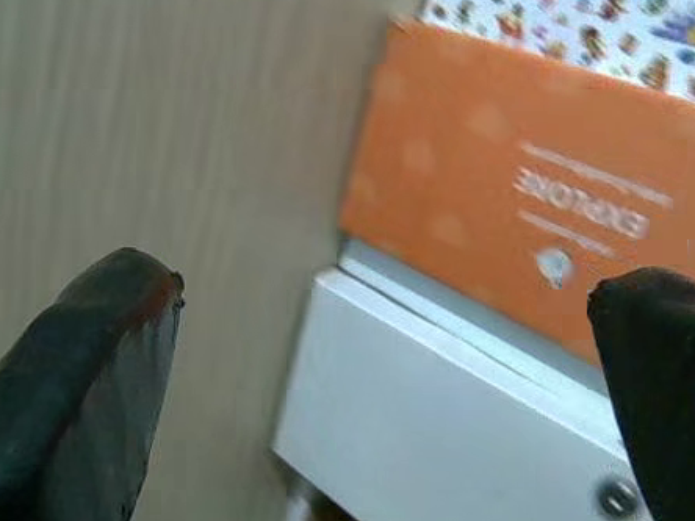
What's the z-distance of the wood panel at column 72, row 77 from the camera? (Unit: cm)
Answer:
21.8 cm
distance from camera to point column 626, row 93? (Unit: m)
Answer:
0.296 m
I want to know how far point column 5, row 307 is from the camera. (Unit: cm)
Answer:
23.4 cm
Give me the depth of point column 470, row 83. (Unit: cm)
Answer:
33.9 cm
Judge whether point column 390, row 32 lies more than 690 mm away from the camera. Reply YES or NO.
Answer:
NO
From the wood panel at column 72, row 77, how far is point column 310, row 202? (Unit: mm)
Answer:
160 mm
